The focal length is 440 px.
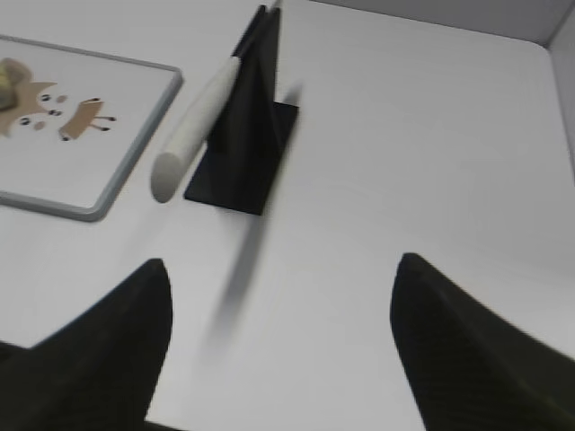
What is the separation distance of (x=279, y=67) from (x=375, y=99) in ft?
0.448

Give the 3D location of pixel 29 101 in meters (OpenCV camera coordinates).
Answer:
(-0.310, -0.116, 0.529)

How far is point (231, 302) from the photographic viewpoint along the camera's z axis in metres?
0.388

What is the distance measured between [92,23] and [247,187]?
1.250 ft

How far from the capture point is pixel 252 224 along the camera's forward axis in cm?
43.9

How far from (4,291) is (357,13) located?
1.940ft

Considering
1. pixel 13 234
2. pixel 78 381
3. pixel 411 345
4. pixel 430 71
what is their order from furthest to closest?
pixel 430 71
pixel 13 234
pixel 411 345
pixel 78 381

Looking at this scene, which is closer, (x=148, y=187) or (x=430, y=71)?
(x=148, y=187)

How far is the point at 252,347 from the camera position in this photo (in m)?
0.364

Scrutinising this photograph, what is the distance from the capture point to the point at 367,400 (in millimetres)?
342

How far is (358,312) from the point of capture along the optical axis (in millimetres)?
386

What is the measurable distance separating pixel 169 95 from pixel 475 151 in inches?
14.64

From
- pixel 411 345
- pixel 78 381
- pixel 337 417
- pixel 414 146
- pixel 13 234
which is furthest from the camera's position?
pixel 414 146

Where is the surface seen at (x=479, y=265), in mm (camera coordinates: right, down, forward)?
(179, 63, 418)

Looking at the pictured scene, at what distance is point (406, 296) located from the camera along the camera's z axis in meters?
0.106

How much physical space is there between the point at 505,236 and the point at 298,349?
0.773 ft

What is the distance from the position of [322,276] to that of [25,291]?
0.856 ft

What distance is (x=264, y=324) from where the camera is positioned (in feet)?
1.235

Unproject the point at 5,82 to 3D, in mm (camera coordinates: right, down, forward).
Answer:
(-321, -132, 503)

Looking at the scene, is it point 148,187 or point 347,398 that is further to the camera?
point 148,187

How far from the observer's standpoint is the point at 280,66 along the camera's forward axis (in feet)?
1.951

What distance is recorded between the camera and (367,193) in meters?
0.467

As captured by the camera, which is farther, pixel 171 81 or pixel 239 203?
pixel 171 81
